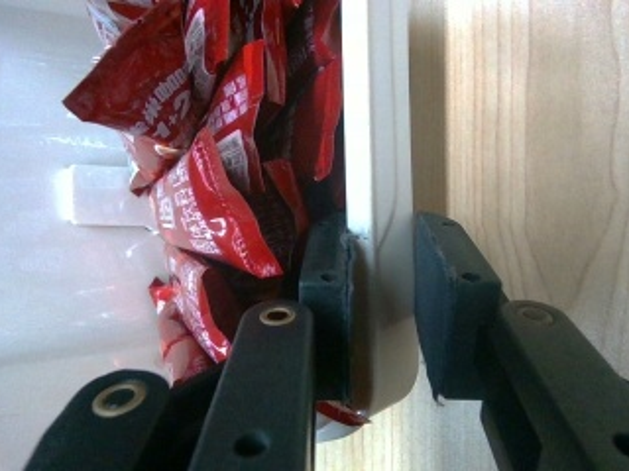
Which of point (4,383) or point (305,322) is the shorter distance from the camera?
point (305,322)

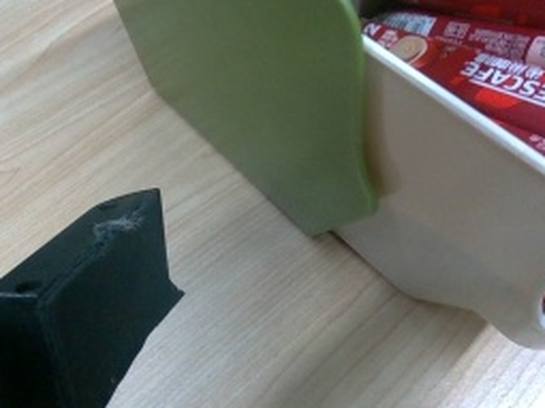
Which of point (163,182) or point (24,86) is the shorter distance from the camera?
point (163,182)

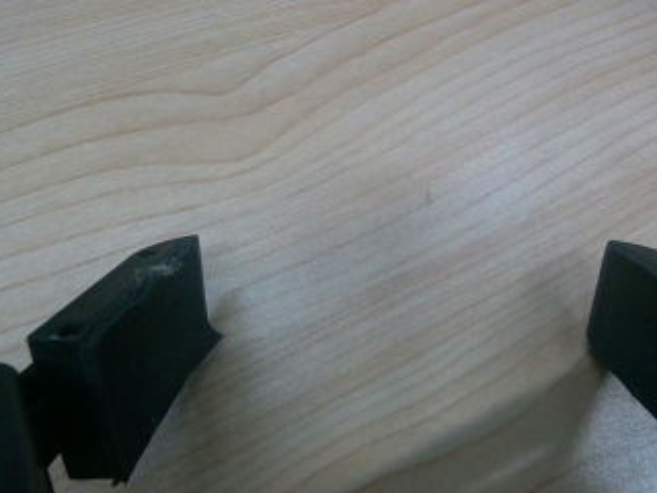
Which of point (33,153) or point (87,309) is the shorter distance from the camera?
point (87,309)

